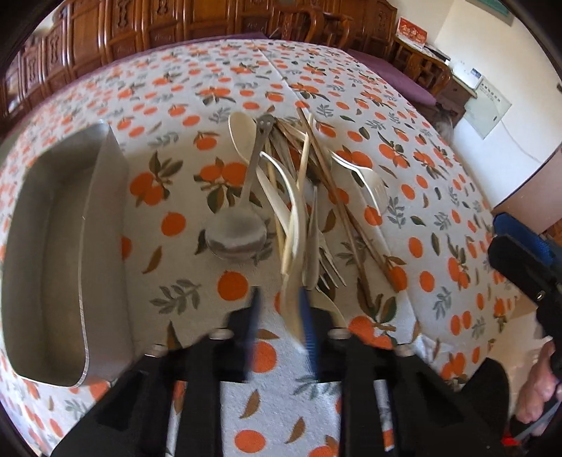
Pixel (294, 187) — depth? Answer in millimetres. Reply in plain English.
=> The distance from the camera to pixel (294, 187) is 159 millimetres.
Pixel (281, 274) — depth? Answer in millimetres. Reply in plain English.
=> The distance from the camera to pixel (281, 274) is 149 millimetres.
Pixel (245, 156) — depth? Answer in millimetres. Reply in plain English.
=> The distance from the camera to pixel (245, 156) is 186 millimetres.
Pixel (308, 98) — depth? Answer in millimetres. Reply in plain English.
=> The distance from the camera to pixel (308, 98) is 261 millimetres.
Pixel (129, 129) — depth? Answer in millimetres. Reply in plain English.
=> The distance from the camera to pixel (129, 129) is 192 millimetres.
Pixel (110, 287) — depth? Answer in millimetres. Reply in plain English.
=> The distance from the camera to pixel (110, 287) is 104 millimetres.
